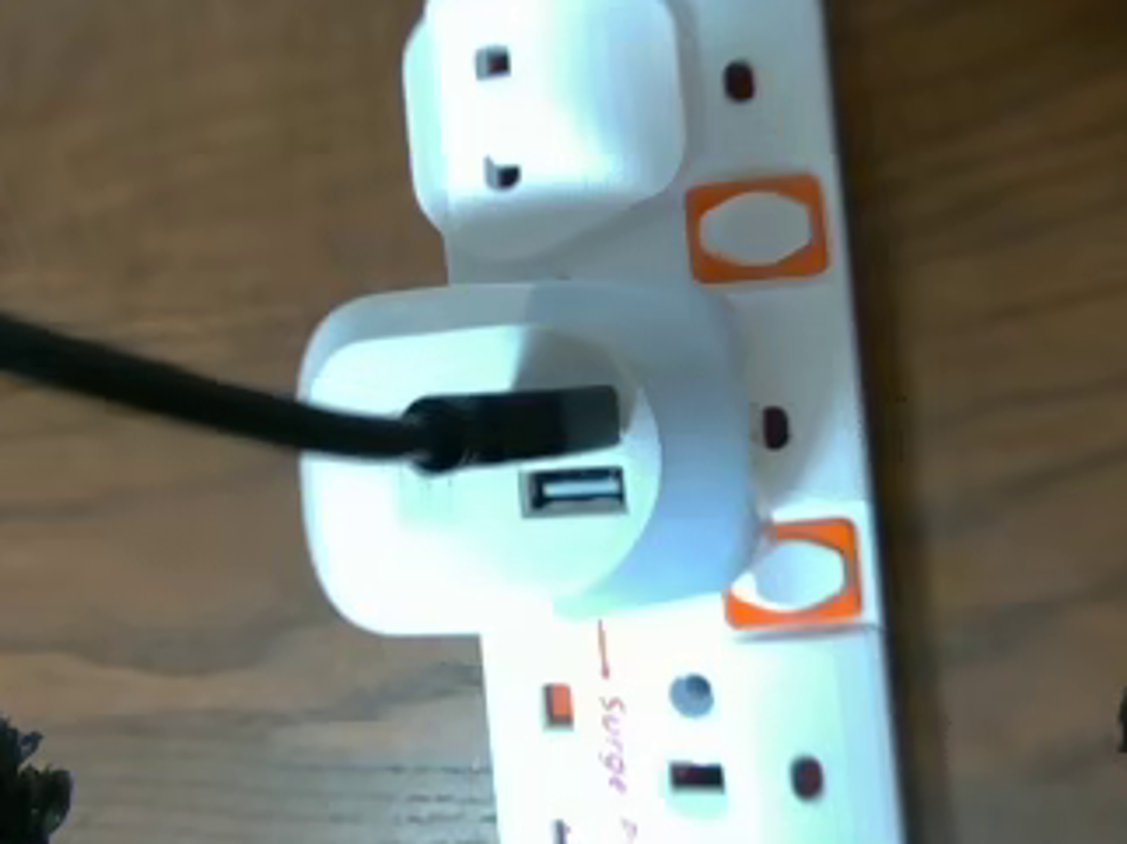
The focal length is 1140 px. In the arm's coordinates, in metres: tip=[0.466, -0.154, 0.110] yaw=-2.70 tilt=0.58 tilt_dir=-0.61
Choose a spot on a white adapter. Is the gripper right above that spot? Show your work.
White adapter: at (603, 530)
Where the gripper would land: (682, 618)
Gap right in the picture ≈ -0.009 m
Gap up in the picture ≈ 0.012 m
Picture right, in the arm's axes = (cos(yaw), sin(yaw)) = (cos(-2.70), sin(-2.70)) = (-0.904, -0.427)
Picture up, in the arm's axes = (-sin(yaw), cos(yaw)) = (0.427, -0.904)
Move = gap right * picture right + gap up * picture up = -0.009 * (-0.904, -0.427) + 0.012 * (0.427, -0.904) = (0.013, -0.007) m
Target = tip + move = (0.466, -0.154) + (0.013, -0.007) = (0.479, -0.161) m
Distance to move = sqrt(0.013^2 + (-0.007)^2) = 0.015 m
Lined up (within 0.02 m)? 0.015 < 0.02, so yes
